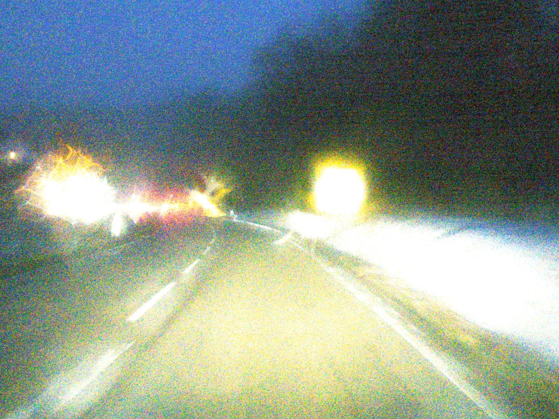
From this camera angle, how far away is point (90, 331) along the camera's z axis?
744 centimetres

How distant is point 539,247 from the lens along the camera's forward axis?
9.95 m

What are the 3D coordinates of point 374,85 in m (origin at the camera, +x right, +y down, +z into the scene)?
(4.55, -5.69, 28.40)

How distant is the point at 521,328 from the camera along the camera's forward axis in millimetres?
7335

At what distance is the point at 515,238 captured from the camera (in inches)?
452

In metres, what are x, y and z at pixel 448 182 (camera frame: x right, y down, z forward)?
(6.87, -1.05, 24.15)

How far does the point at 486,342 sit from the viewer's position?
6.36 meters

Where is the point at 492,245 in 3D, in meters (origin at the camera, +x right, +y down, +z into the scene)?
(4.25, 0.69, 11.85)

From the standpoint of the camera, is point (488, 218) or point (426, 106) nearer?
point (488, 218)

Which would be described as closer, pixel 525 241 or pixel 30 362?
pixel 30 362

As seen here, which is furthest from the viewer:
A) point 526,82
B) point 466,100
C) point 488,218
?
point 466,100

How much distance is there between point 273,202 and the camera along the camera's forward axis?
27107 millimetres

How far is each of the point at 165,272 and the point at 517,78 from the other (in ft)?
37.9

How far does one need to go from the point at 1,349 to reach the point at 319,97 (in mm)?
21798

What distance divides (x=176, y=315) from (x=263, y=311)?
4.29 feet

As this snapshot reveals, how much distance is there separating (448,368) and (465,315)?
7.25ft

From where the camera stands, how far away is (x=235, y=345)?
6784mm

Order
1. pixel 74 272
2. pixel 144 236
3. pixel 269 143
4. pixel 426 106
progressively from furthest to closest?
pixel 144 236, pixel 269 143, pixel 426 106, pixel 74 272

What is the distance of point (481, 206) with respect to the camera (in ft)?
57.7

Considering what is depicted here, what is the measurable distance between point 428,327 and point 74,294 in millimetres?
6215

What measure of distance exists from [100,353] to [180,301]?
3755 millimetres

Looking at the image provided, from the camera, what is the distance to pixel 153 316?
857 centimetres

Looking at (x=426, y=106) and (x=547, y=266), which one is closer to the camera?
(x=547, y=266)
